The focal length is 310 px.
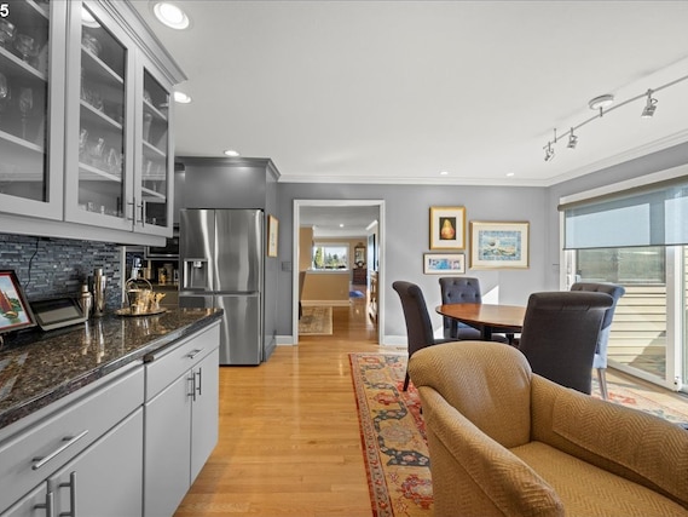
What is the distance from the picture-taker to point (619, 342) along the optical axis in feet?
11.9

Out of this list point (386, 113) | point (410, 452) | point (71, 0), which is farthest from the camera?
point (386, 113)

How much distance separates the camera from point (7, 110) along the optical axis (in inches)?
40.6

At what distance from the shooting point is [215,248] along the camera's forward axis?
3535 millimetres

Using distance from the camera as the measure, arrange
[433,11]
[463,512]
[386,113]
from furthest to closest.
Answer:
[386,113]
[433,11]
[463,512]

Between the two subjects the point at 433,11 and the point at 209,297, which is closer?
the point at 433,11

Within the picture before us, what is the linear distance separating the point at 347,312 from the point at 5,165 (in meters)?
6.62

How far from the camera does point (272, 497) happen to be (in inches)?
63.6

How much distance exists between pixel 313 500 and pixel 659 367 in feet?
12.3

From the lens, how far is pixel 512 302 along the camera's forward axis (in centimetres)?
464

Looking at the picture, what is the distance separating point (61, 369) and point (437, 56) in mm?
2242

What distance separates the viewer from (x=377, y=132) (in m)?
2.94

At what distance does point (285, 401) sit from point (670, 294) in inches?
150

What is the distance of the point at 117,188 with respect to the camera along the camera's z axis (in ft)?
4.76

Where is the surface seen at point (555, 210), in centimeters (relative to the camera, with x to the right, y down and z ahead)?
(302, -69, 449)

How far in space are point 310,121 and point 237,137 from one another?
2.70ft

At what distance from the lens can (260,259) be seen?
3.58 m

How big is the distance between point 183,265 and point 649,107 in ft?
13.8

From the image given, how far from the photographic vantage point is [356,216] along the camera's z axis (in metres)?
7.49

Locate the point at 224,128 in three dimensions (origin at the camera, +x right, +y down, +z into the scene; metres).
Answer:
(-1.10, -1.19, 2.86)

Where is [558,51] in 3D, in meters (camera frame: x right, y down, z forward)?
(1.22, -1.18, 1.79)

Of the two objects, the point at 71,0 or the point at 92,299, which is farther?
the point at 92,299

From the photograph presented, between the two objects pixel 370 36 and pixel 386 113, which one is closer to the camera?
pixel 370 36
